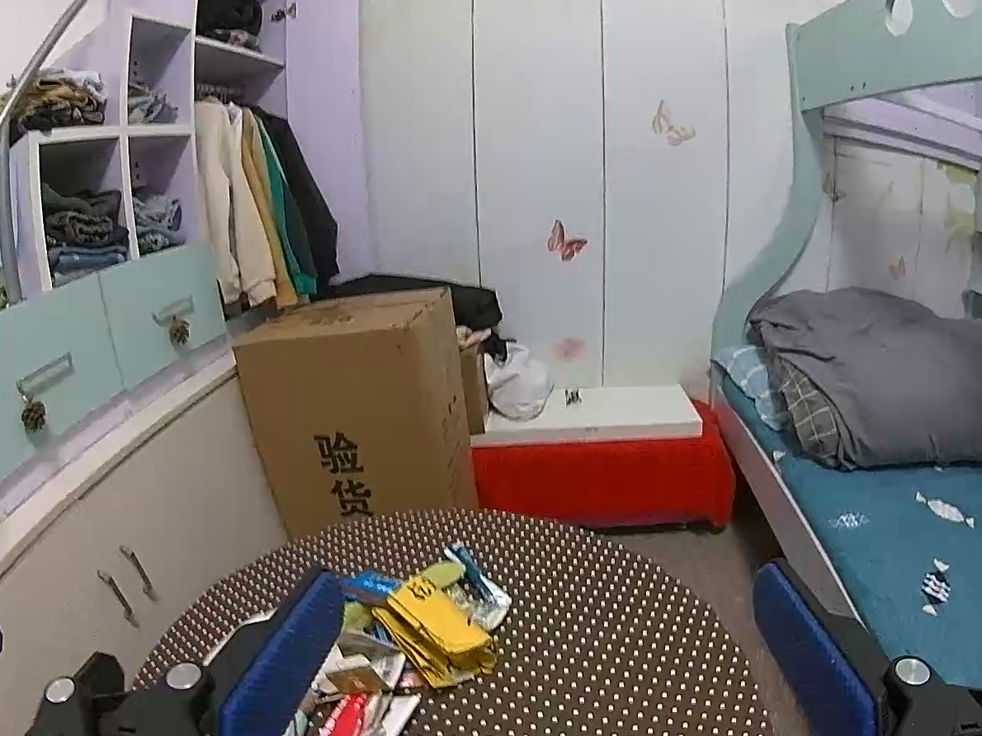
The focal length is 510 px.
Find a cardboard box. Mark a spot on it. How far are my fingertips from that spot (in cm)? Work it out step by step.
Where the fingertips would meet: pixel (553, 564), depth: about 12.9 cm
Cardboard box: pixel (474, 375), depth: about 141.4 cm
Forward = object depth - fingertip depth = 141.4 - 12.9 = 128.5 cm
Right of the fingertips: about -21.2 cm
Down from the fingertips: about -17.4 cm
Straight-line distance = sqrt(forward^2 + right^2 + down^2) = sqrt(128.5^2 + (-21.2)^2 + (-17.4)^2) = 131.4 cm
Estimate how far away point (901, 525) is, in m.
0.892
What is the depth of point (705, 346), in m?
1.672
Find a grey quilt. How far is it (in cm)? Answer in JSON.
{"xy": [891, 382], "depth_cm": 103.7}
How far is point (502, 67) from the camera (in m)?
1.291
